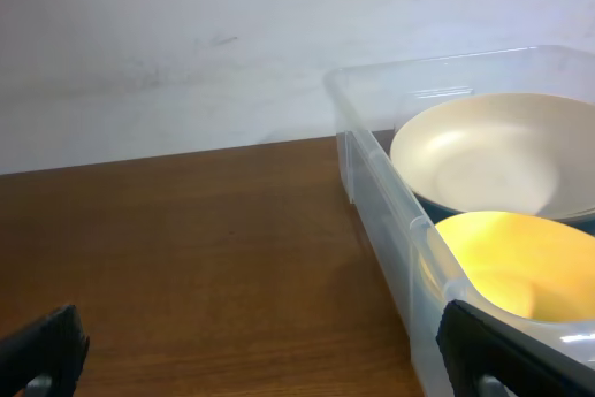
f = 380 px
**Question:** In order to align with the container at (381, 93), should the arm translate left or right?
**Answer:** Right.

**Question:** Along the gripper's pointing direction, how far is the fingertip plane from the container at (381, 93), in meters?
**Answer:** 0.380 m.

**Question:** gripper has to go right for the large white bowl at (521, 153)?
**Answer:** Yes.

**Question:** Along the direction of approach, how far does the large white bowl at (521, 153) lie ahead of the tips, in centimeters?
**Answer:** 31.1 cm.

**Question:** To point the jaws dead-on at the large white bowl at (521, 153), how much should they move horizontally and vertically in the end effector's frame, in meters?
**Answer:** 0.279 m to the right, then 0.069 m down.

